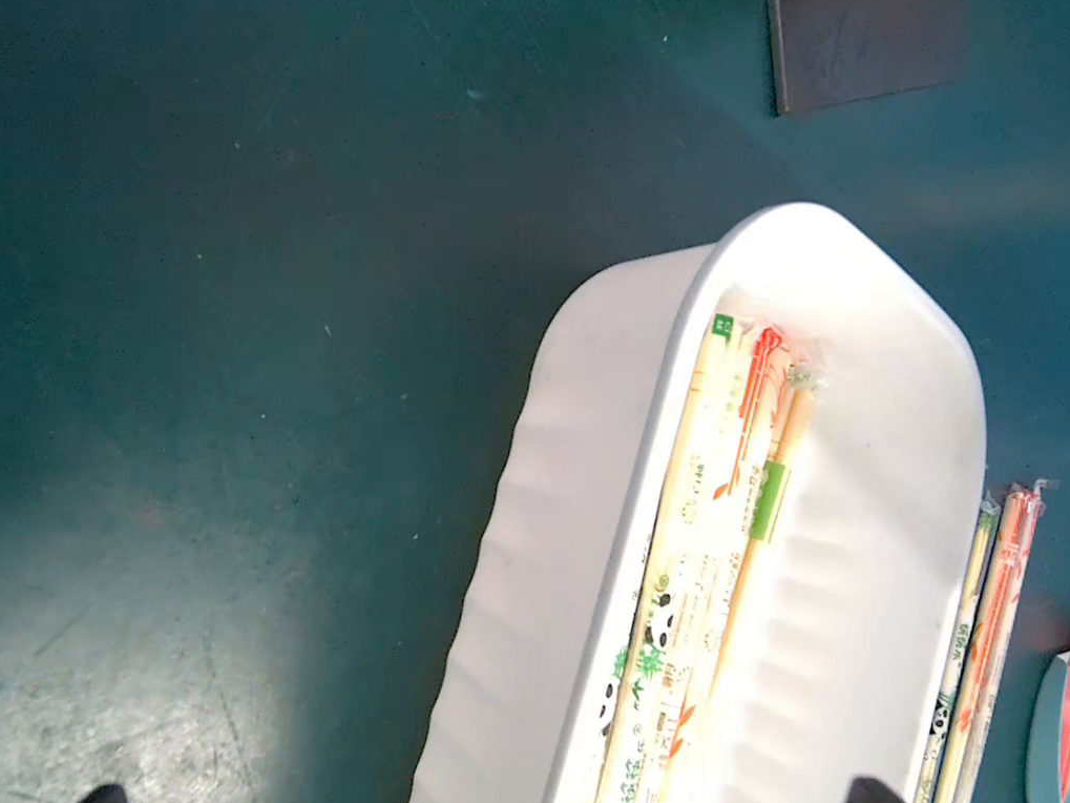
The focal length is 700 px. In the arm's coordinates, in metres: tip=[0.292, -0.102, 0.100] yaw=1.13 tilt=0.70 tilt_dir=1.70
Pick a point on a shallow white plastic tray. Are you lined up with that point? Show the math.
Shallow white plastic tray: pixel (868, 555)
Going straight down, the gripper lands at: (281, 563)
Error right in the image ~ 0.188 m
Error up in the image ~ -0.025 m
Image right, in the arm's axes = (cos(yaw), sin(yaw)) = (cos(1.13), sin(1.13)) = (0.427, 0.904)
Image up, in the arm's axes = (-sin(yaw), cos(yaw)) = (-0.904, 0.427)
Move = error right * image right + error up * image up = 0.188 * (0.427, 0.904) + (-0.025) * (-0.904, 0.427) = (0.103, 0.159) m
Goal = tip + move = (0.292, -0.102) + (0.103, 0.159) = (0.395, 0.057) m
Length of the move = sqrt(0.103**2 + 0.159**2) = 0.189 m
Lined up (within 0.02 m)? 0.189 >= 0.02, so no
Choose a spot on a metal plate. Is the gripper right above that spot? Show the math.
Metal plate: pixel (868, 20)
Going straight down, the gripper lands at: (281, 563)
Error right in the image ~ 0.233 m
Error up in the image ~ 0.154 m
Image right, in the arm's axes = (cos(yaw), sin(yaw)) = (cos(1.13), sin(1.13)) = (0.427, 0.904)
Image up, in the arm's axes = (-sin(yaw), cos(yaw)) = (-0.904, 0.427)
Move = error right * image right + error up * image up = 0.233 * (0.427, 0.904) + 0.154 * (-0.904, 0.427) = (-0.040, 0.276) m
Goal = tip + move = (0.292, -0.102) + (-0.040, 0.276) = (0.252, 0.174) m
Length of the move = sqrt((-0.040)**2 + 0.276**2) = 0.279 m
Lined up (within 0.02 m)? 0.279 >= 0.02, so no
